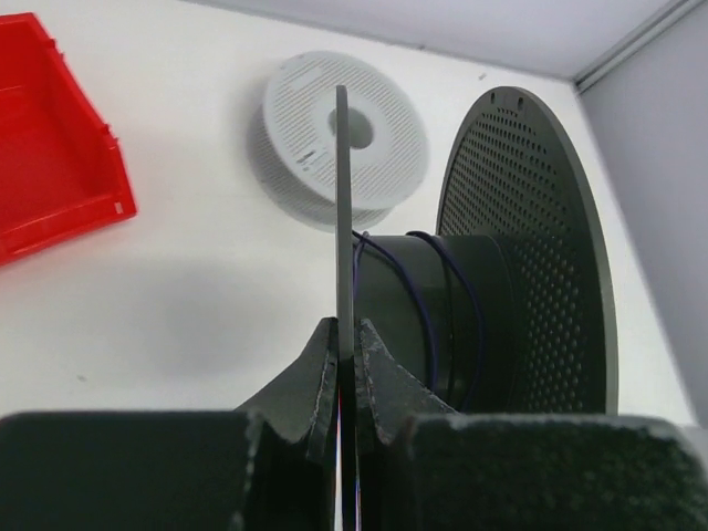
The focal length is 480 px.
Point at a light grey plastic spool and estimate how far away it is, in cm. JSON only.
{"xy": [293, 127], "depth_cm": 49.0}
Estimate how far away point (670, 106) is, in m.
0.77
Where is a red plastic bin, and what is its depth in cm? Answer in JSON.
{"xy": [3, 172], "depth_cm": 42.0}
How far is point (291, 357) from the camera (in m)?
0.48
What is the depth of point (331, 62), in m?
0.54
